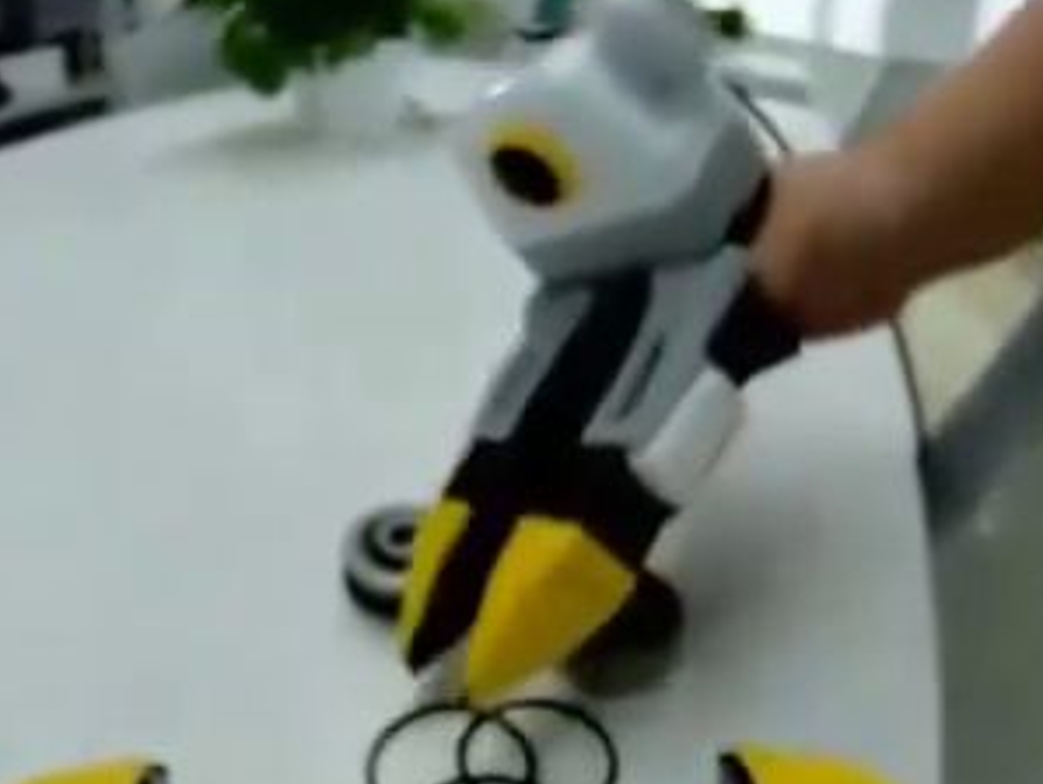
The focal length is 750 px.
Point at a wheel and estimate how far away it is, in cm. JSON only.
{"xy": [379, 551], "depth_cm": 22.9}
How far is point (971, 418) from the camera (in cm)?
29.5
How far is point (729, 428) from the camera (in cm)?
17.4
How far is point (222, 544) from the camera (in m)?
0.26
